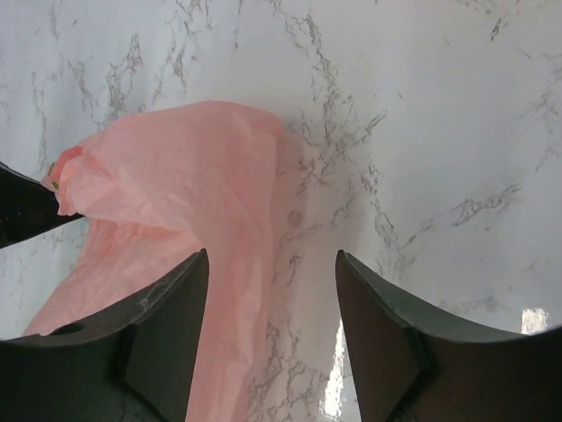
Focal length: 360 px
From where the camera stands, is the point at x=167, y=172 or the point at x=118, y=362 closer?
the point at x=118, y=362
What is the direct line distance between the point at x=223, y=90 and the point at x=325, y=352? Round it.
approx. 9 in
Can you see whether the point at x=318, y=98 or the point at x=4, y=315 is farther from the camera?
the point at x=4, y=315
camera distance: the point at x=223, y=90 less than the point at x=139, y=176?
no
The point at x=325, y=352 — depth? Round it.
approx. 9 in
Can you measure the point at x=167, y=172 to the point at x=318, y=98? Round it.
approx. 5 in
